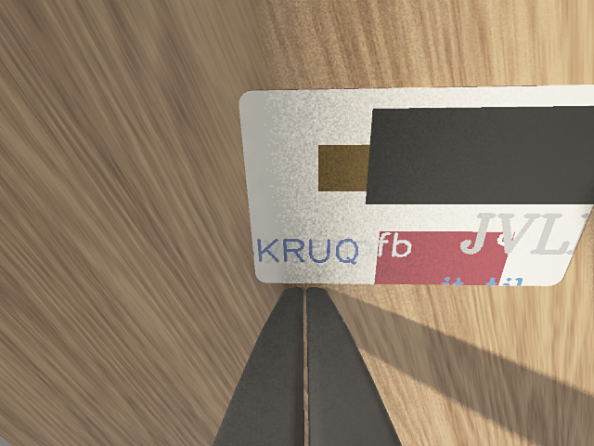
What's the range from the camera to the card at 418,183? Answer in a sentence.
The scene depth at the card at 418,183 is 3.6 inches.
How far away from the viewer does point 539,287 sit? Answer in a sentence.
The image puts point 539,287 at a depth of 4.2 inches.
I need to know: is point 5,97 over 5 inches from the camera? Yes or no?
No.
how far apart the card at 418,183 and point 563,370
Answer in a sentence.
The distance separating the card at 418,183 and point 563,370 is roughly 3.5 inches.
